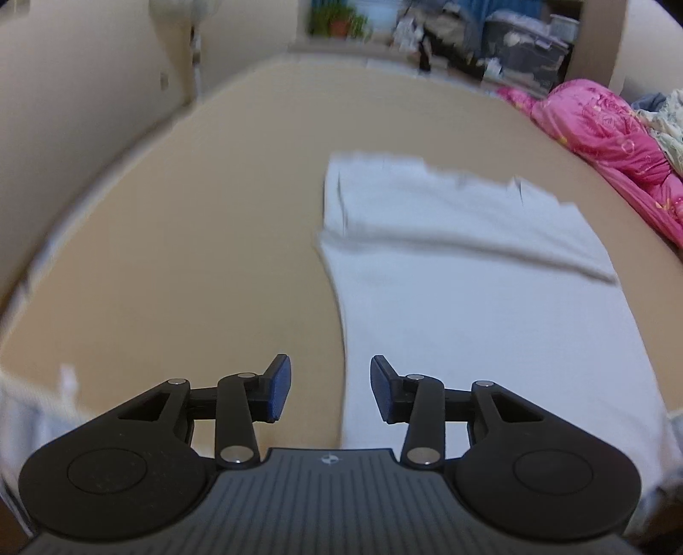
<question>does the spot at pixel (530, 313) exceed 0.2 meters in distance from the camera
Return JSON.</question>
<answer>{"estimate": true}</answer>
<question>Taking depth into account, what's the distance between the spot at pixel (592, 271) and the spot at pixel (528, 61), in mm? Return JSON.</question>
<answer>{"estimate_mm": 2127}</answer>
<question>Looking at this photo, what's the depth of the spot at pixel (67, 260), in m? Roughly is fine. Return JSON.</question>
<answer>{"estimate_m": 0.31}</answer>
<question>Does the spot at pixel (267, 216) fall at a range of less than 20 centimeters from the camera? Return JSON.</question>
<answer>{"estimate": false}</answer>
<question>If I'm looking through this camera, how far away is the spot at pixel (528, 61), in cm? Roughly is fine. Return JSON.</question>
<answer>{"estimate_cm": 150}</answer>
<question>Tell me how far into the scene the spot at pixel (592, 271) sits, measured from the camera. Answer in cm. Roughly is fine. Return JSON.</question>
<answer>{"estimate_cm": 37}</answer>
